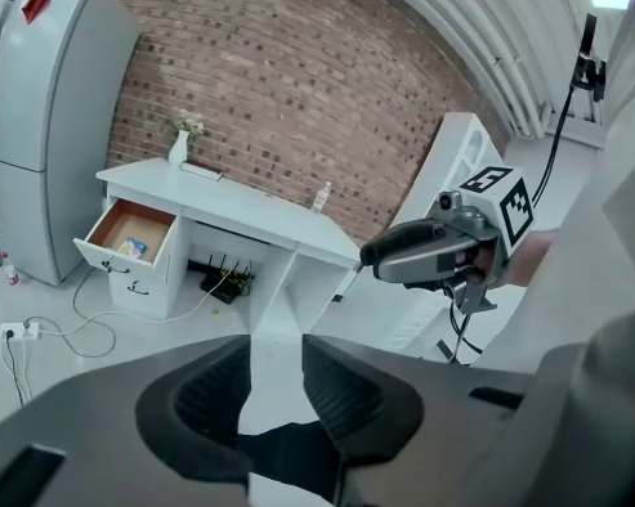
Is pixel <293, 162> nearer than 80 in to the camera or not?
Yes.
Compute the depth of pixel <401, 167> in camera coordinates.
154.9 cm.
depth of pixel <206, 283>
About 130.3 cm.
